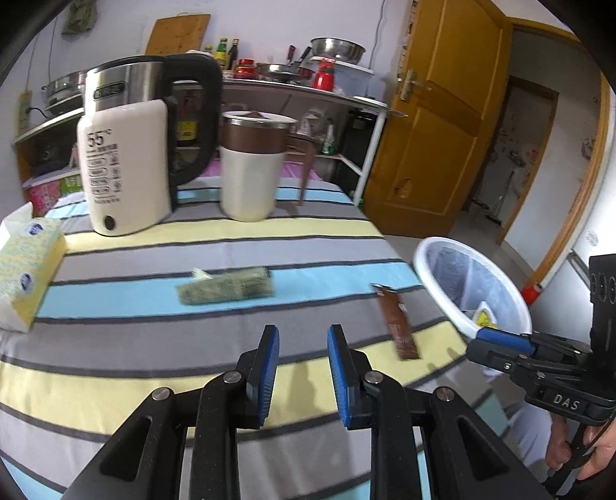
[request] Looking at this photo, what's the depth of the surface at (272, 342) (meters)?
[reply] It's 0.101 meters away.
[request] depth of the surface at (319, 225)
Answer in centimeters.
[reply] Its depth is about 33.6 centimeters.
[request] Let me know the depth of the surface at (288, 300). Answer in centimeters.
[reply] The camera is 21.4 centimeters from the surface at (288, 300).
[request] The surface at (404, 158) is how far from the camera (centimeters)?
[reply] It's 115.0 centimeters away.
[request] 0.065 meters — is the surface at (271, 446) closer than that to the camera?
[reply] No
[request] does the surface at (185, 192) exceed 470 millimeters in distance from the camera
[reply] No
